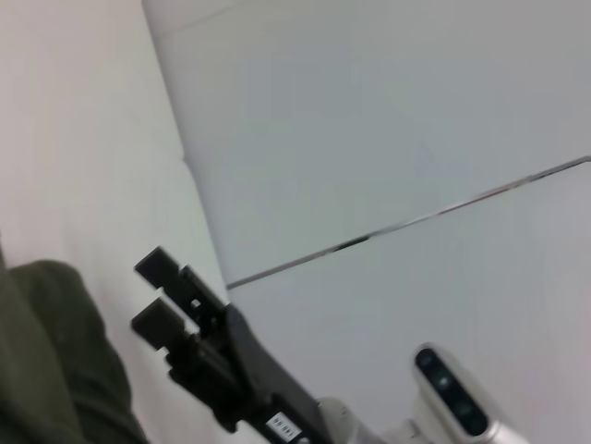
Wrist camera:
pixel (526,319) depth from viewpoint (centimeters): 60.9
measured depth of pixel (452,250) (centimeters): 63.0
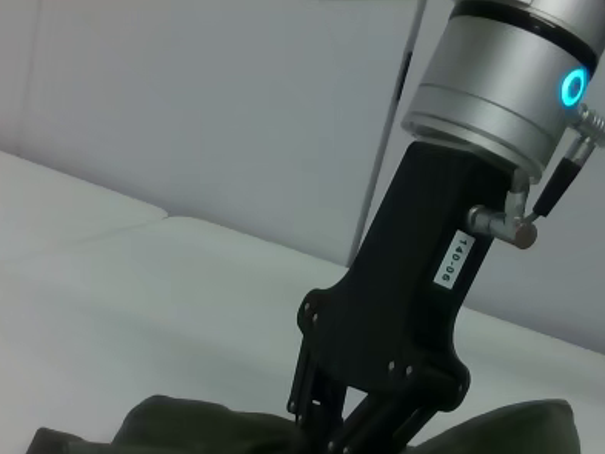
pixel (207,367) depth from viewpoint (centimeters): 55.2
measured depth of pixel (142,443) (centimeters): 43.4
